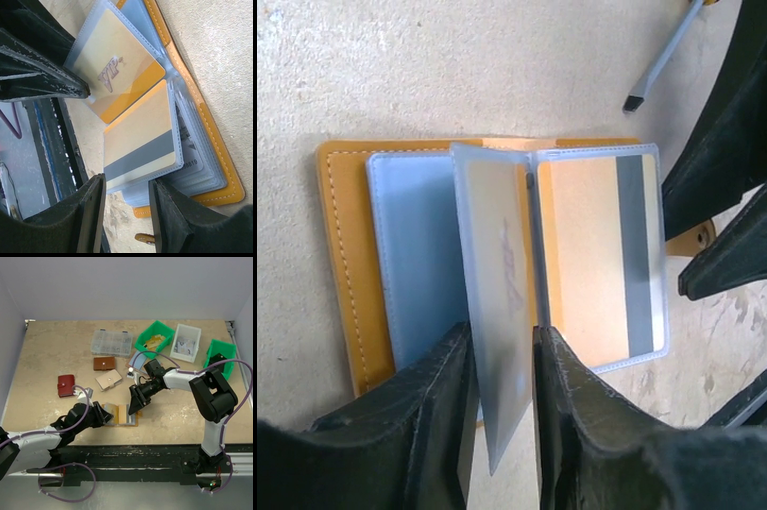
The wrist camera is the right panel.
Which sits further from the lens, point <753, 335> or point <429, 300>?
point <753, 335>

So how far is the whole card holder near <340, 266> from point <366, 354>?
27 millimetres

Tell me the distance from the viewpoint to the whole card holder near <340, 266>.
135 millimetres

